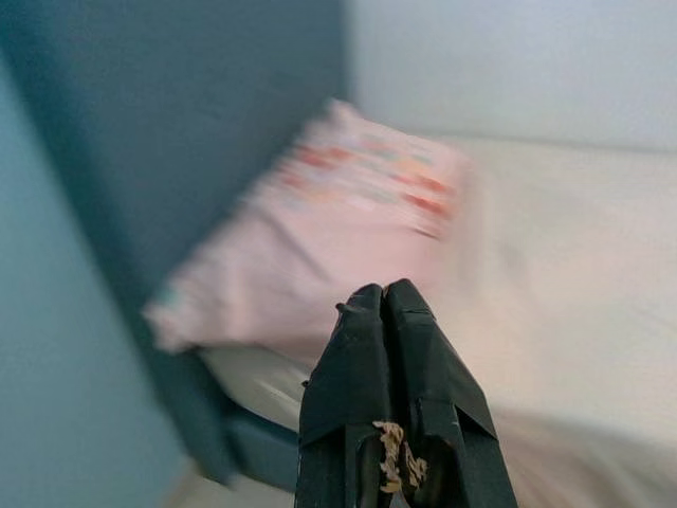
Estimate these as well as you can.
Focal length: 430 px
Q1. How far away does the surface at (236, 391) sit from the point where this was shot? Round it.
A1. ~27 inches

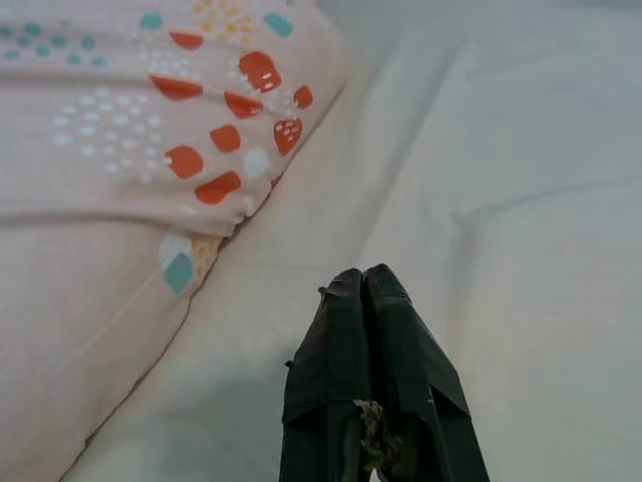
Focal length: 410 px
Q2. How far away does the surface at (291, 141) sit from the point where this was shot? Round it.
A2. ~13 inches

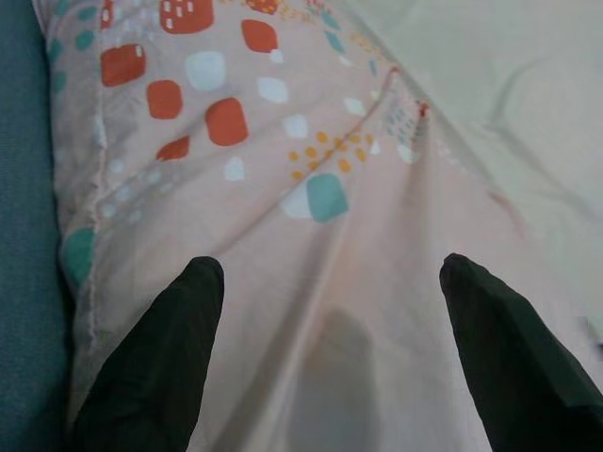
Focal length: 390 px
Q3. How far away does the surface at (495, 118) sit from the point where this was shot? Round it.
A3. ~20 inches

